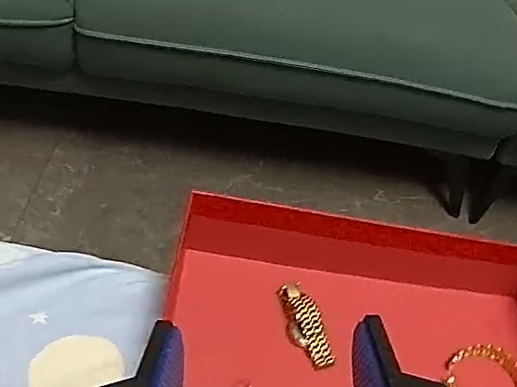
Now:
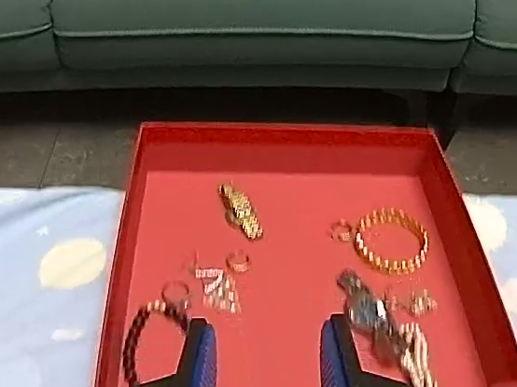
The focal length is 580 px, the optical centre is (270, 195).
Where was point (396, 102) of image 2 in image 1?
[429, 160]
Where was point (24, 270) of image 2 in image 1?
[8, 371]
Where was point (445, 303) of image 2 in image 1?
out of view
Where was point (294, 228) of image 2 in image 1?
hidden
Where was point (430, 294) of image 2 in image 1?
out of view
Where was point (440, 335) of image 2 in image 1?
out of view
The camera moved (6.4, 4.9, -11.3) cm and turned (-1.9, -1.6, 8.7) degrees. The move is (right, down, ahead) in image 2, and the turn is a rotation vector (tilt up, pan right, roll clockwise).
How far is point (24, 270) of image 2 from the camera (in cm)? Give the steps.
In image 1: (8, 371)
Lens distortion: too large to triangulate
Estimated depth ≈ 39.6 cm
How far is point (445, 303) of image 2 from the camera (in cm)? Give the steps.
In image 1: out of view, so can't triangulate
Estimated depth ≈ 39.8 cm
